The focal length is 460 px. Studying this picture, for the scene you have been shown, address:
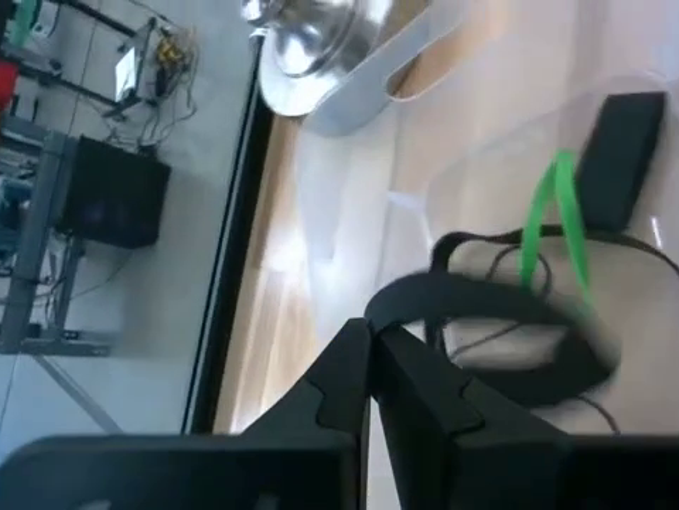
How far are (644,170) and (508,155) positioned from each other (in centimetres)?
6.1

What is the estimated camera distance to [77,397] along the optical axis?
2804 millimetres

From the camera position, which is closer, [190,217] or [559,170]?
[559,170]

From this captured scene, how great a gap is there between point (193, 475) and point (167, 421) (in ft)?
7.53

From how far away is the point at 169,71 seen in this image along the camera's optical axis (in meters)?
2.78

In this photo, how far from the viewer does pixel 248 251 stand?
361 millimetres

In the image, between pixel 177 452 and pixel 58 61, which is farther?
pixel 58 61

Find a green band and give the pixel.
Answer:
(565, 190)

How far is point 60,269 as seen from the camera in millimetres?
2763

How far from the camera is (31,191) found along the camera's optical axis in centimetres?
228.8

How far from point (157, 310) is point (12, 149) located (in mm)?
1209

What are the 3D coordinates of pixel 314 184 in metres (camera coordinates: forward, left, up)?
(0.320, 0.017, 0.049)

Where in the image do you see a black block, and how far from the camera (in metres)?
(617, 135), 0.172 metres

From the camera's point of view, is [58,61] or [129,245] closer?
[129,245]

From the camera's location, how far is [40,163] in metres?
2.29

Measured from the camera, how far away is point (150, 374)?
226.3 cm

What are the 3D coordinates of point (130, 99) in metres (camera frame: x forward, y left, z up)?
(2.931, 1.350, 1.002)

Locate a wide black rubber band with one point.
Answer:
(495, 319)

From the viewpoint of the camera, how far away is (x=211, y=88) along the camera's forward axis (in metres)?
2.37

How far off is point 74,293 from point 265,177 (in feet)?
11.20
